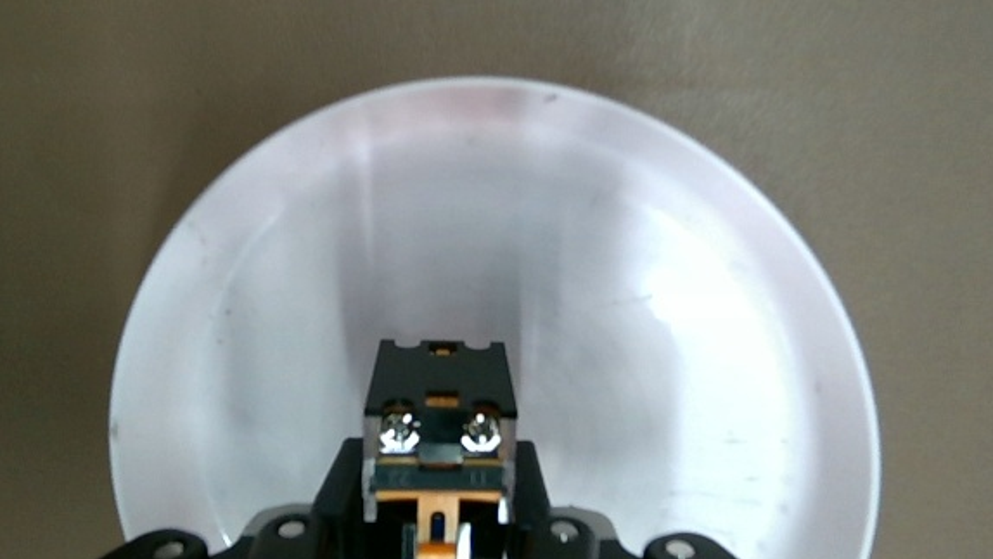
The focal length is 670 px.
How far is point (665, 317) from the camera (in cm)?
16.8
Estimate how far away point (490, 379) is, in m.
0.144
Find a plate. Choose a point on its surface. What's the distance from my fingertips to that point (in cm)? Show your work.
Where the fingertips would meet: at (444, 482), depth: about 16.4 cm
Plate: at (531, 217), depth: about 16.8 cm
Ahead = object depth - fingertip depth = 16.8 - 16.4 = 0.4 cm
Right of the fingertips: about 2.2 cm
Down from the fingertips: about -6.5 cm
Straight-line distance = sqrt(ahead^2 + right^2 + down^2) = sqrt(0.4^2 + 2.2^2 + (-6.5)^2) = 6.9 cm
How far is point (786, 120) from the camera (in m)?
0.163
